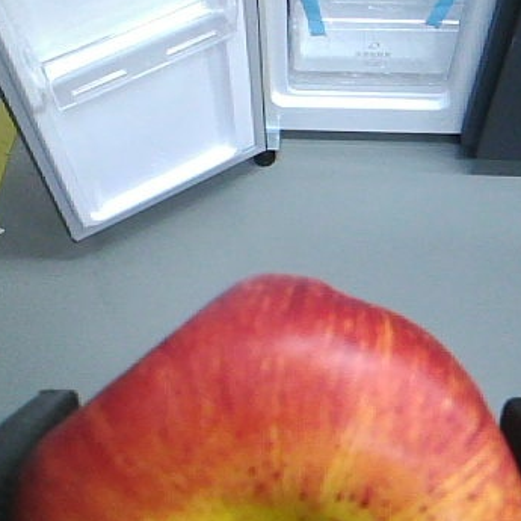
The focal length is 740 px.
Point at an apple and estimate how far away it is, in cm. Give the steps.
Position in the image: (280, 482)
Edge pixels: (32, 461), (514, 461)
Size in pixels = 514 - 32 = 482 px
Physical size ≈ 6.1 cm
Distance from the camera = focal length * physical size / size in pixels = 740 * 6.1 / 482 = 9.4 cm
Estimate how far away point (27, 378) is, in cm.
117.7
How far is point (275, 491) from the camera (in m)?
0.088
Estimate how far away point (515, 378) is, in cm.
116.2
